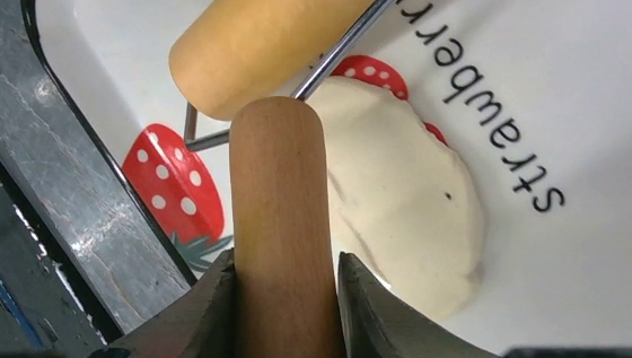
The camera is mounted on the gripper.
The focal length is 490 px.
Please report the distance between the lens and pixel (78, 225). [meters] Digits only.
0.290
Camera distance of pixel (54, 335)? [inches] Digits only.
12.6
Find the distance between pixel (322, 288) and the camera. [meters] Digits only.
0.119
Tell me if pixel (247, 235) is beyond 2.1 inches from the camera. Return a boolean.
True
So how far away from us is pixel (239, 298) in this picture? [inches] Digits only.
4.7
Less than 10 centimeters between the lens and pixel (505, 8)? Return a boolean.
False
